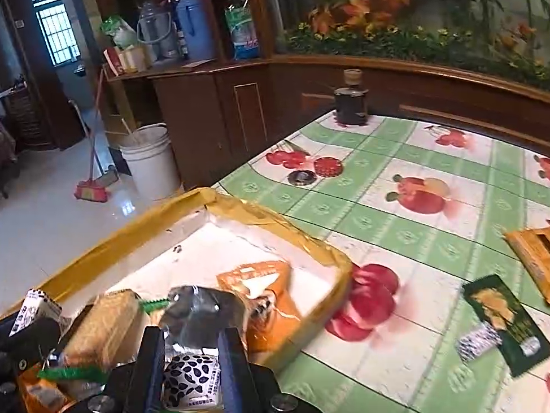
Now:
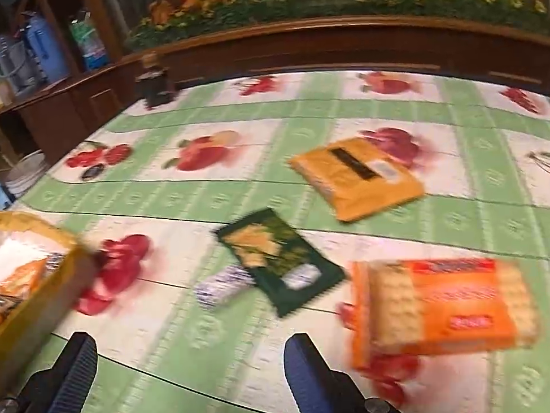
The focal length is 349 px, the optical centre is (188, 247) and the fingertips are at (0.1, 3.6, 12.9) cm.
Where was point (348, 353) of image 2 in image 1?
out of view
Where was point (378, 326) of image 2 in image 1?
out of view
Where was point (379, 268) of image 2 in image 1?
out of view
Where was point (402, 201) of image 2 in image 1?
out of view
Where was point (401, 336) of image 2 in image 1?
out of view
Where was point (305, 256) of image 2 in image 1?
[530, 328]
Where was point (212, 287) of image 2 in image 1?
[476, 341]
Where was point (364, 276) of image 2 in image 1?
out of view
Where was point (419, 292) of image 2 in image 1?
out of view
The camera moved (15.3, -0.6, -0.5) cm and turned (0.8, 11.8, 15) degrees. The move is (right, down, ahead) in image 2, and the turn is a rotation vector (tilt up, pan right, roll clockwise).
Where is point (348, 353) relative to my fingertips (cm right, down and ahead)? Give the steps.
Same point in image 1: out of view, so can't triangulate
Estimated depth ≈ 16.5 cm
Right of the camera ≈ 8.5 cm
Down from the camera ≈ 5.7 cm
Offset = (right, down, depth) − fingertips = (8.5, 5.7, 16.5) − (0.1, 3.6, 12.9) = (8.4, 2.1, 3.6) cm
Between the fingers? no
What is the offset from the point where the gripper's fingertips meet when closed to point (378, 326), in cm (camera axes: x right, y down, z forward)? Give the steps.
Same point in image 1: out of view, so can't triangulate
Estimated depth ≈ 15.3 cm
Right of the camera ≈ 9.5 cm
Down from the camera ≈ 4.0 cm
Offset = (right, down, depth) − fingertips = (9.5, 4.0, 15.3) − (0.1, 3.6, 12.9) = (9.4, 0.4, 2.4) cm
Between the fingers? no
